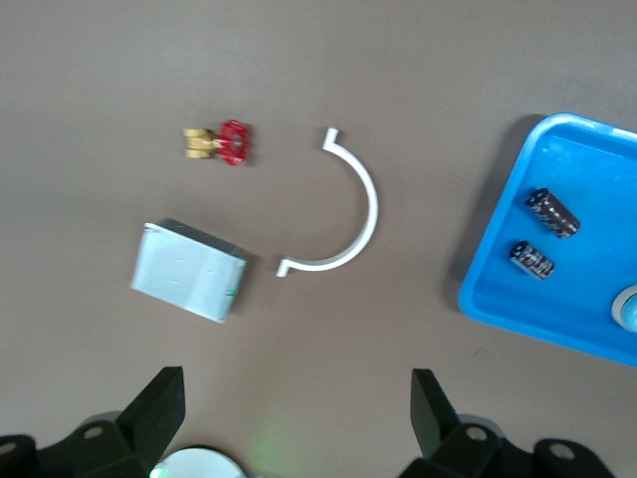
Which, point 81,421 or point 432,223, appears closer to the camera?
point 432,223

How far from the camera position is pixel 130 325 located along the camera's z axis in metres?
0.570

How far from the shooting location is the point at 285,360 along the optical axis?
22.43 inches

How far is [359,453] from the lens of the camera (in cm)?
61.4

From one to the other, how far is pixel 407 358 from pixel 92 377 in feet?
1.614

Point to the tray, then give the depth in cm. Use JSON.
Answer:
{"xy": [481, 297], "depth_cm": 51.2}

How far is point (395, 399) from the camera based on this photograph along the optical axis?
577 millimetres

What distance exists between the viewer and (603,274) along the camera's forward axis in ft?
1.624

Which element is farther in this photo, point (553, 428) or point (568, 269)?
point (553, 428)

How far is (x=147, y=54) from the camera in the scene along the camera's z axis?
0.452 m

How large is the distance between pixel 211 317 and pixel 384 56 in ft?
1.270

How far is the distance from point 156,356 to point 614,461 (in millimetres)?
715

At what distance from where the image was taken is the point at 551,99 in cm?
43.7

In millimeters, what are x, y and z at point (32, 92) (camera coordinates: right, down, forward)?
(-359, -188, 475)

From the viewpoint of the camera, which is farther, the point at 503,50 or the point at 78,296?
the point at 78,296

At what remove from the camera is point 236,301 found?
21.48 inches

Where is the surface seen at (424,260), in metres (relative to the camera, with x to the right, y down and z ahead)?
(0.135, 0.023, 0.507)

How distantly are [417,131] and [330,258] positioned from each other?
7.50 inches
